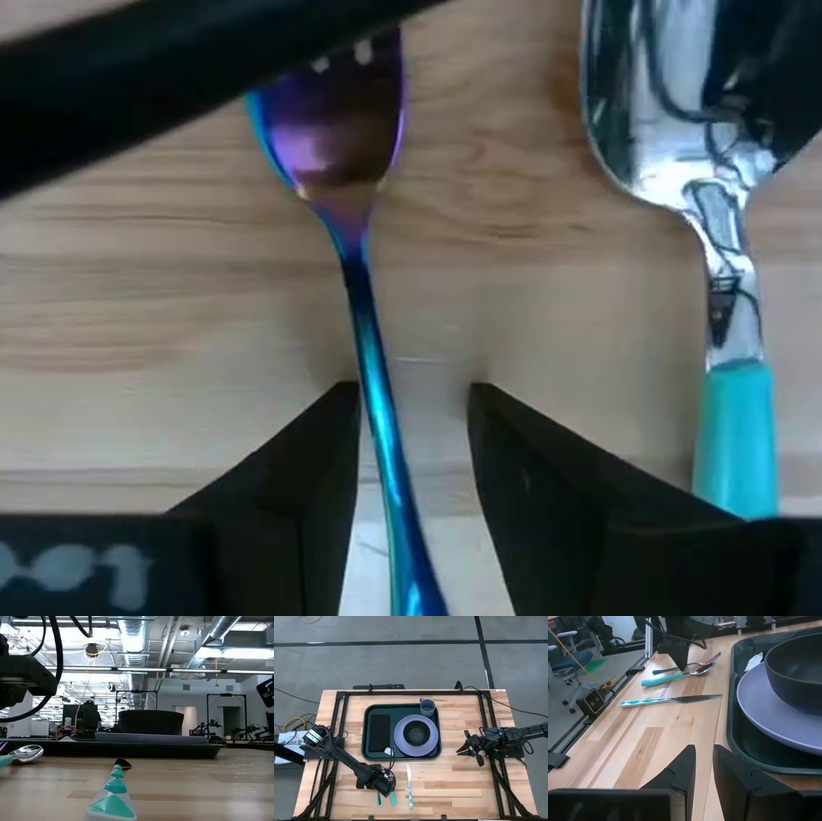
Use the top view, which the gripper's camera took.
How far back from the lens is the fork at pixel (358,292) (mm)?
Answer:
96 millimetres.
how much do we translate the arm in the plane perpendicular to the gripper's axis to target the fork at pixel (358,292)
(Unit: mm)
Answer:
Left 11 millimetres / up 26 millimetres.
